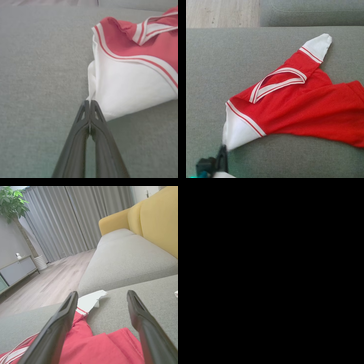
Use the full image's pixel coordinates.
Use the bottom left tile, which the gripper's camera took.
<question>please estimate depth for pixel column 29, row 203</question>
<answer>3.59 metres</answer>
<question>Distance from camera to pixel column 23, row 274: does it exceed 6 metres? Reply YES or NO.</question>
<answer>NO</answer>
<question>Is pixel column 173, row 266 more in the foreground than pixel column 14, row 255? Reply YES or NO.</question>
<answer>YES</answer>
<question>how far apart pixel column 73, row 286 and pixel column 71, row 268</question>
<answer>0.95 metres</answer>
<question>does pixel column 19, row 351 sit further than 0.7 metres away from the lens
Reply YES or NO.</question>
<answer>NO</answer>
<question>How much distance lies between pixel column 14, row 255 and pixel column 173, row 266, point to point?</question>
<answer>3.32 metres</answer>
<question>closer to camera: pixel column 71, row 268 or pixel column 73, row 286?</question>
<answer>pixel column 73, row 286</answer>
